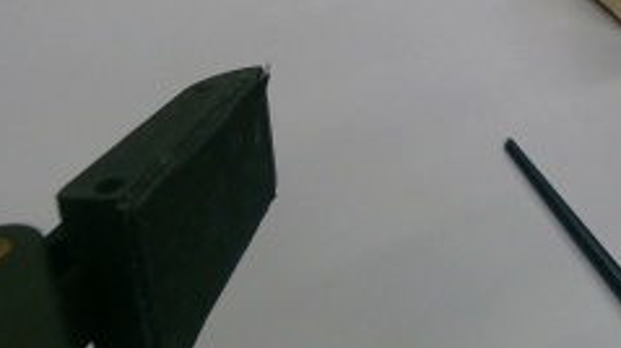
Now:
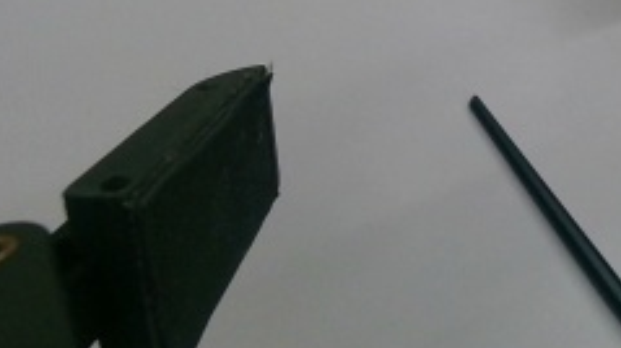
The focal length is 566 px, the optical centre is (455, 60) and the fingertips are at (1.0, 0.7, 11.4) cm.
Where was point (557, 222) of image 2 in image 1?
[585, 245]
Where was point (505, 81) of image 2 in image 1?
[531, 122]
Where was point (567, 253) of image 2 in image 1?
[593, 270]
